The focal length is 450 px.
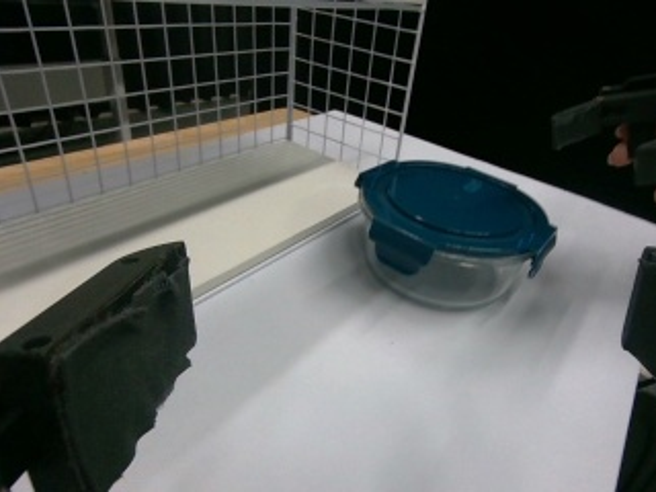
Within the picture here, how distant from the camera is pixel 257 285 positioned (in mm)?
336

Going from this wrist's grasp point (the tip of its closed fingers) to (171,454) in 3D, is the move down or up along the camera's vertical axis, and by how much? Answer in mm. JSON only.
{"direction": "down", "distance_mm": 94}

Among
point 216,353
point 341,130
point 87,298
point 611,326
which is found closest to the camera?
point 87,298

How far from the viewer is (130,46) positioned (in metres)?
0.45

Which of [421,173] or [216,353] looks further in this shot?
[421,173]

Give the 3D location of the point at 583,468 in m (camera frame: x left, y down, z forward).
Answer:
(-0.139, 0.121, 0.229)

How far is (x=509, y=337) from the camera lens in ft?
1.03

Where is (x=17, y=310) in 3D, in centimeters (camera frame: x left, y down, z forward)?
(18.0, 3.8, 27.2)

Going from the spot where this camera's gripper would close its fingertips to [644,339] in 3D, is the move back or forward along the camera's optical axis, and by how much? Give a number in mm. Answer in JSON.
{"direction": "back", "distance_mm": 35}

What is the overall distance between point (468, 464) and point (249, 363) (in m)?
0.14

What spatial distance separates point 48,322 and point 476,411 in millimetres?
246

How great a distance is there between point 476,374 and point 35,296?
27.9 centimetres

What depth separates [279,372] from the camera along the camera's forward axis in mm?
269

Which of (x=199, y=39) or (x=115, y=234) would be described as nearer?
(x=115, y=234)

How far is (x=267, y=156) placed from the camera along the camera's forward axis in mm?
502

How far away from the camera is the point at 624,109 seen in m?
0.30

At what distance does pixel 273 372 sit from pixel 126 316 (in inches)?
8.21

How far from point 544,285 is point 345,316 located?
184mm

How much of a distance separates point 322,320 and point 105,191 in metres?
0.23

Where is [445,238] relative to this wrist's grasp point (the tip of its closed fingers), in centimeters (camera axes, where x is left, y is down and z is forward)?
(-5.8, -1.1, 17.5)

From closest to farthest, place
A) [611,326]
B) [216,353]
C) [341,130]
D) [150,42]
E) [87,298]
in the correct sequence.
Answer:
1. [87,298]
2. [216,353]
3. [611,326]
4. [150,42]
5. [341,130]

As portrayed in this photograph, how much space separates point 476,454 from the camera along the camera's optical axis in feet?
0.76

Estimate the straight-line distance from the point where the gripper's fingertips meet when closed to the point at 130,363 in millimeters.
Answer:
66

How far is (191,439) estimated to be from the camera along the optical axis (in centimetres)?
22.8

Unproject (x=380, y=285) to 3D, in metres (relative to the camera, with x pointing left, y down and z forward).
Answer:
(-0.042, 0.032, 0.349)

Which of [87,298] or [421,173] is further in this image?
[421,173]

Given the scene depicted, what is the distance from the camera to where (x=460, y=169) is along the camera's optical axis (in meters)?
0.38
